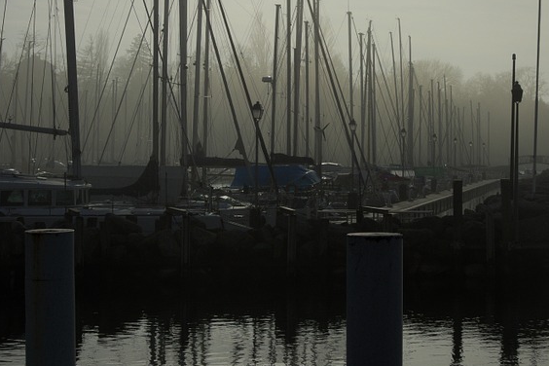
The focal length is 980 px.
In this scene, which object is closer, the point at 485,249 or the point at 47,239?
the point at 47,239

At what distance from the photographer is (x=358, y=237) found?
4731 millimetres

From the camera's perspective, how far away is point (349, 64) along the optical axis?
225 feet

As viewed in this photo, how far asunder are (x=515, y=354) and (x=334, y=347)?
4.58 metres

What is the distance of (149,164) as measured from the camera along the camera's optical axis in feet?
126

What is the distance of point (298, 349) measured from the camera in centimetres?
2488

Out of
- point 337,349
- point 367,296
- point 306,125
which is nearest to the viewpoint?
point 367,296

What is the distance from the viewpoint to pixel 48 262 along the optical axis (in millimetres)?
5758

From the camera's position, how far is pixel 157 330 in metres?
27.5

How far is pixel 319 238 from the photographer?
115 ft

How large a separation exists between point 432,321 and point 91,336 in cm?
974

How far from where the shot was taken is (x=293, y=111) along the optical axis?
53.7m

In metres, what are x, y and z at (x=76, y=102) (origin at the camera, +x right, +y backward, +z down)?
(-5.66, -28.79, -2.33)

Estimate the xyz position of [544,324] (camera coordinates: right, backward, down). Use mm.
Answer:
(7908, -28364, 4166)

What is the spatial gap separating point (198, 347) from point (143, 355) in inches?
67.4

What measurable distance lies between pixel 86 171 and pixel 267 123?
3677 cm

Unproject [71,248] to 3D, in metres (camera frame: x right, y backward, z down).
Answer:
(-1.20, -6.04, 0.38)

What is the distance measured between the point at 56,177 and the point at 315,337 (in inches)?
642

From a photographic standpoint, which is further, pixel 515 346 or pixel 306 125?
pixel 306 125

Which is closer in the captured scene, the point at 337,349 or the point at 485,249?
the point at 337,349

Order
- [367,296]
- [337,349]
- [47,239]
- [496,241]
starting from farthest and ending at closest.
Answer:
1. [496,241]
2. [337,349]
3. [47,239]
4. [367,296]

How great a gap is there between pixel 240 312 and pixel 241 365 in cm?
692

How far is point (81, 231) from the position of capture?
111 feet
